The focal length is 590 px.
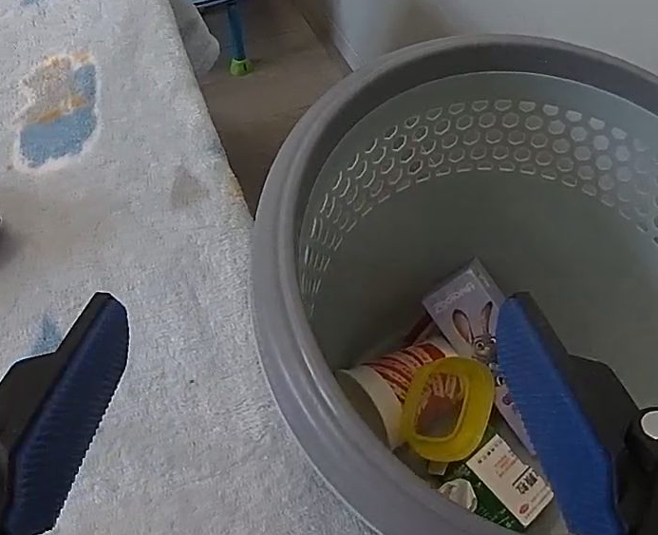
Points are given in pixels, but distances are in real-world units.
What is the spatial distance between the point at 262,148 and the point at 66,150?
0.627 metres

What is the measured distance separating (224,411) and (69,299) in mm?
80

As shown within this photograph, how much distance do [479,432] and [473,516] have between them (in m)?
0.248

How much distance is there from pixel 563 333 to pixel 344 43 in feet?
2.217

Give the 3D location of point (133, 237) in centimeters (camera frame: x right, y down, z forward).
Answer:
(-8.3, -1.1, 24.1)

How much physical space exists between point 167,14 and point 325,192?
0.171 m

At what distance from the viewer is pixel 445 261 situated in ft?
1.292

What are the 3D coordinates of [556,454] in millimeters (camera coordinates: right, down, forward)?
(37, 32, 88)

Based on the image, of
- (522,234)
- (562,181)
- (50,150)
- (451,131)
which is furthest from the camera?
(522,234)

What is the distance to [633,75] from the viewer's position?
272 mm

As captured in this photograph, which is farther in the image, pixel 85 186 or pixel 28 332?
pixel 85 186

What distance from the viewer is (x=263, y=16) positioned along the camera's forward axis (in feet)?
3.398

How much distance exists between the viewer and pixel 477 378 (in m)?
0.397

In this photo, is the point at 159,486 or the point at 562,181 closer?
the point at 159,486

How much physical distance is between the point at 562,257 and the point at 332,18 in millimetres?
707

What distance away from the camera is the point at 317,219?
0.260m

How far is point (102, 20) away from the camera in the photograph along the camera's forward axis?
1.049ft

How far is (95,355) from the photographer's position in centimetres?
9.8

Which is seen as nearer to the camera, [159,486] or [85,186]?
[159,486]

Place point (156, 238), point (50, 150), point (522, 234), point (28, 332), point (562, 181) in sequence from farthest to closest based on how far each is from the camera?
point (522, 234) > point (562, 181) > point (50, 150) > point (156, 238) > point (28, 332)

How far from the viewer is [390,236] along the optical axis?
0.350m

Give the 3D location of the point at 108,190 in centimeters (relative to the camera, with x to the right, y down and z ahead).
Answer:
(-10.1, -3.3, 25.3)

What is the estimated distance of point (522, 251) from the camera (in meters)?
0.387
